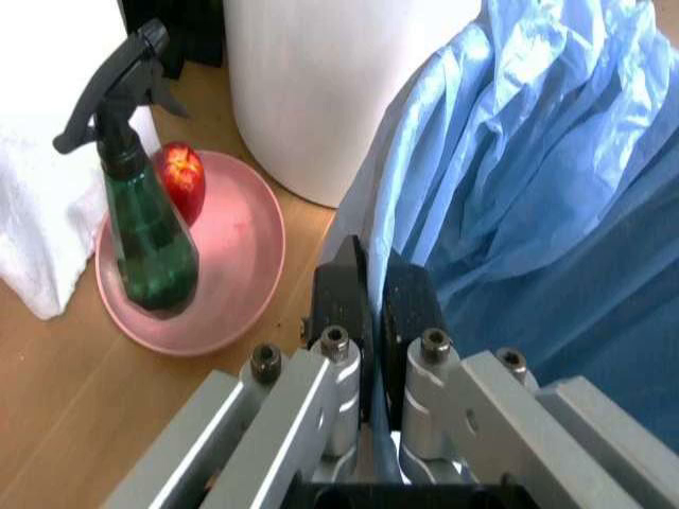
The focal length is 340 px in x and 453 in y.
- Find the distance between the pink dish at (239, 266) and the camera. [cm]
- roughly 43.2cm
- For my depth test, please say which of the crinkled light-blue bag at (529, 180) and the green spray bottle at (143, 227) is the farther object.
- the green spray bottle
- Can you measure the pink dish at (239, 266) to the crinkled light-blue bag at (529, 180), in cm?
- roughly 33.8cm
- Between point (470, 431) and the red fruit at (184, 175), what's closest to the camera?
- point (470, 431)
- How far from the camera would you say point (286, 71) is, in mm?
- roughly 379mm
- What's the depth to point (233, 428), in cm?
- roughly 7.7cm
